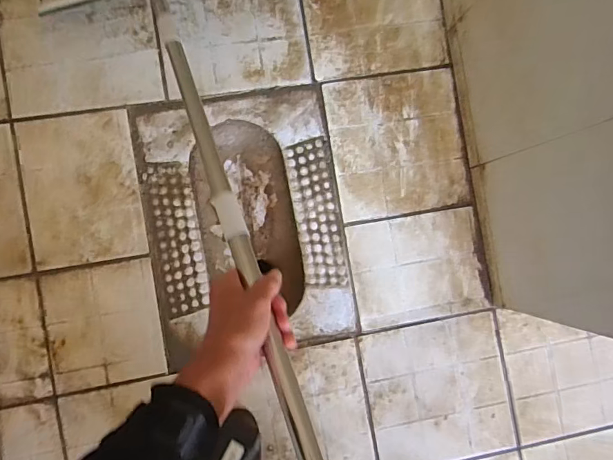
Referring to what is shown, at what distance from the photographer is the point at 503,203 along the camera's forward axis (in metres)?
0.879

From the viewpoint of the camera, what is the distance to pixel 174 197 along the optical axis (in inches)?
37.10

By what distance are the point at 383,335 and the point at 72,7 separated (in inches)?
35.72

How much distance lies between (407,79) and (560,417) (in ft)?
2.681

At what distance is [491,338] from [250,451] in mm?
756

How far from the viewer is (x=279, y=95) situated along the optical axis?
0.964m

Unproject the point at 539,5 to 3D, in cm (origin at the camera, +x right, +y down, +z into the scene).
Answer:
(37.3, -35.8, 71.9)

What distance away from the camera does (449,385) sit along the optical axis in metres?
0.971

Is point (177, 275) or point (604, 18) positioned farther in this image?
point (177, 275)

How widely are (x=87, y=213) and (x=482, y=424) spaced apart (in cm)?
94.5

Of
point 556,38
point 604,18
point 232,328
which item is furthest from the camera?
point 556,38

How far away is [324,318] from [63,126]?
2.197 ft

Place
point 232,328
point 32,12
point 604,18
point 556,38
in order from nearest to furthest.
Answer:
1. point 232,328
2. point 604,18
3. point 556,38
4. point 32,12

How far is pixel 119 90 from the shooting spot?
93.5cm

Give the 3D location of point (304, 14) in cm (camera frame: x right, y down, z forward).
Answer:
(-0.5, -46.0, 96.2)

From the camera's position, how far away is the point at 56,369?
0.910m

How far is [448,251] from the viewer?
0.983 meters

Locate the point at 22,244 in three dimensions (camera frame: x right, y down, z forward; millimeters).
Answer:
(-569, 28, 901)

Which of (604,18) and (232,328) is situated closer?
(232,328)

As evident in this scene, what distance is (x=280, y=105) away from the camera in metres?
0.964

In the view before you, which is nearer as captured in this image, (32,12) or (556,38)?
(556,38)

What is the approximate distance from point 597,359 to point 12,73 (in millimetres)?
1369

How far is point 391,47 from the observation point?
3.199 feet
